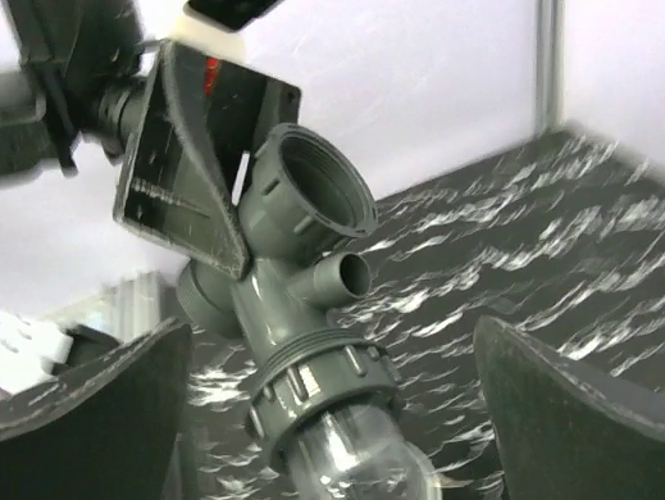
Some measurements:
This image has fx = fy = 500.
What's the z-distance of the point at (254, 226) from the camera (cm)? roughly 23.7 centimetres
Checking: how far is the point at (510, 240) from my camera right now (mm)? roughly 668 millimetres
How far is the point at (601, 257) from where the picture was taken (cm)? roughly 60.6 centimetres
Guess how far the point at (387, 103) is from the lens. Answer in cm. roughly 77.7 centimetres
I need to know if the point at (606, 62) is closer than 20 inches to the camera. no
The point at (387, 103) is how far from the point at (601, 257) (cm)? roughly 37.9 centimetres
